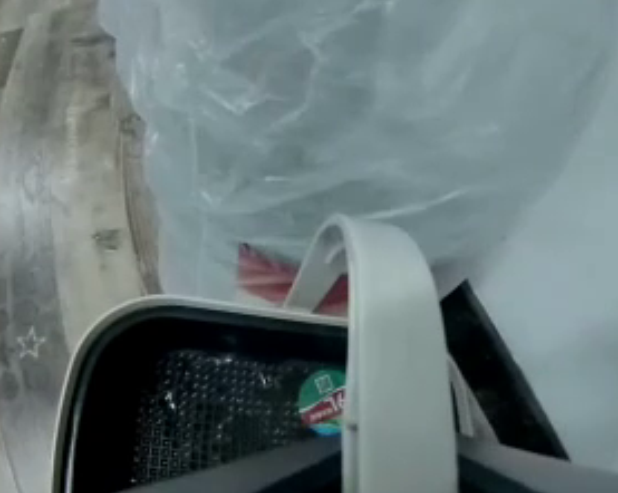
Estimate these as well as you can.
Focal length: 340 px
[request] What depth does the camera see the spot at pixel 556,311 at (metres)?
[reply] ~0.288m
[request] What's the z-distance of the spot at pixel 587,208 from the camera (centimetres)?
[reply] ~23.5cm
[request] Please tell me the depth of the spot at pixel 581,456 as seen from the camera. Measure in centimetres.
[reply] ~27.8cm
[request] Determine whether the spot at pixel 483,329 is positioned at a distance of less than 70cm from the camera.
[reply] yep
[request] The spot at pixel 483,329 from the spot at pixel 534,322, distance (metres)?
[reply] ~0.080m
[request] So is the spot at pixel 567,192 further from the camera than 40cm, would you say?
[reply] nope
